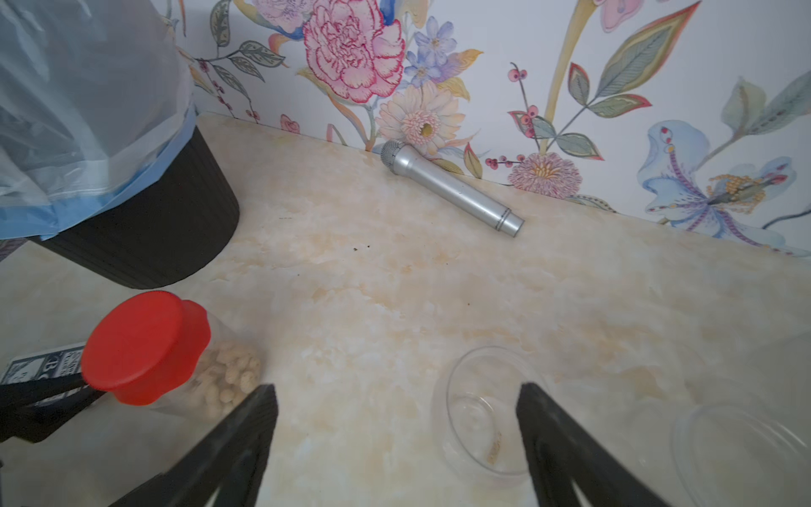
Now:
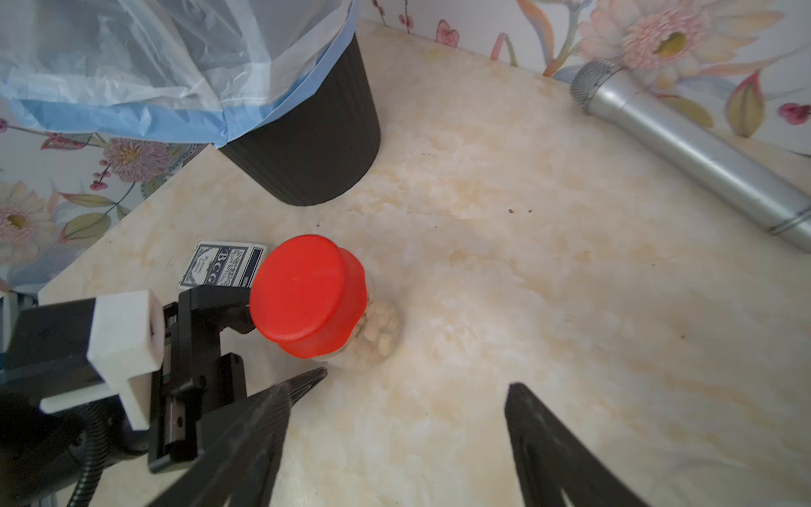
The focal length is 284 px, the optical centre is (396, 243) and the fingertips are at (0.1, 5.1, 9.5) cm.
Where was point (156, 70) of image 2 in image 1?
out of view
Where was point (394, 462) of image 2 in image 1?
[282, 492]
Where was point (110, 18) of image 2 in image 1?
out of view
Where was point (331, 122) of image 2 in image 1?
[181, 202]
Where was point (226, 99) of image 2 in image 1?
[55, 193]
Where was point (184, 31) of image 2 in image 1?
[4, 139]
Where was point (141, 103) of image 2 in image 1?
out of view
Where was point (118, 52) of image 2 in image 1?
out of view
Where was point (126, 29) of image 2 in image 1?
out of view
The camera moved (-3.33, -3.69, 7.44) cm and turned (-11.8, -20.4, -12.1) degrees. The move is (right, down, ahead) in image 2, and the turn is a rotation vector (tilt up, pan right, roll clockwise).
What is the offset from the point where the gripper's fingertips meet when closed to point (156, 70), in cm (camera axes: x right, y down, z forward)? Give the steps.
Match in image 1: out of view, so can't triangulate
Estimated depth ~ 19.4 cm
Right of the camera ~ -16.4 cm
Down from the camera ~ -11.0 cm
From the fingertips = (right, down, depth) - fingertips = (-16.4, -11.0, 19.4) - (0.1, 5.1, 9.5) = (-16.5, -16.1, 9.9) cm
If I closed now, would that point be between the fingertips? no
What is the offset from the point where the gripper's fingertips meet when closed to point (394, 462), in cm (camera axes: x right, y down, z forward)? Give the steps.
Match in image 1: (282, 492)
Lens distortion: small
With the camera's turn undone = (282, 492) rotated by (11.8, 20.4, 12.1) degrees = (362, 375)
Shift in y = 375 - 462 = -87 px
Pixels from centre = 375 - 243 = 132 px
Depth = (focal length * move down - pixels from centre * move ahead) / shift = (284 * (-3.69) - 132 * 7.44) / (-87) = (-1047.96 - 982.08) / (-87) = -2030.04 / (-87) = 23.3 cm
Right of the camera ~ -0.1 cm
Down from the camera ~ 16.8 cm
From the fingertips = (right, down, depth) - fingertips = (-0.1, 16.8, 23.3) - (0.1, 5.1, 9.5) = (-0.2, 11.7, 13.8) cm
If I closed now, would that point be between the fingertips? no
